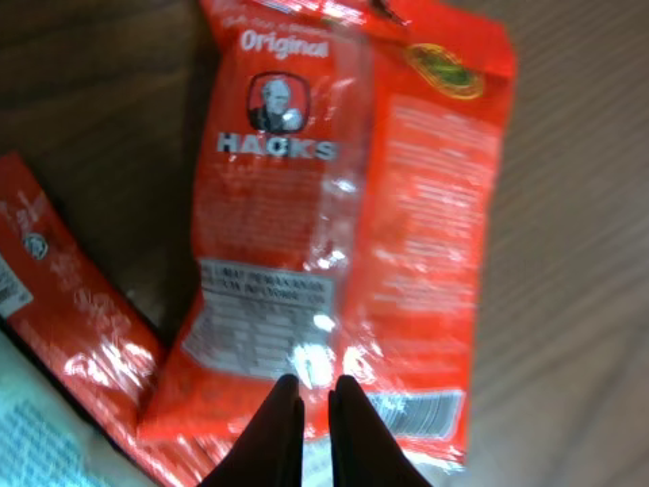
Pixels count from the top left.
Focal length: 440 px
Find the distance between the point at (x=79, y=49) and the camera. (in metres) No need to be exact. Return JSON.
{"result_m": 0.13}
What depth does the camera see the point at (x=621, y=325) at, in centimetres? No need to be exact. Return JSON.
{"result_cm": 20}
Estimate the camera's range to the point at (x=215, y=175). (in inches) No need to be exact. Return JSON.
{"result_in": 5}
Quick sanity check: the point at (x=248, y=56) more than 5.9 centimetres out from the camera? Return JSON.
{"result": true}
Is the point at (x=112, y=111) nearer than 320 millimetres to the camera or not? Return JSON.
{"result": true}
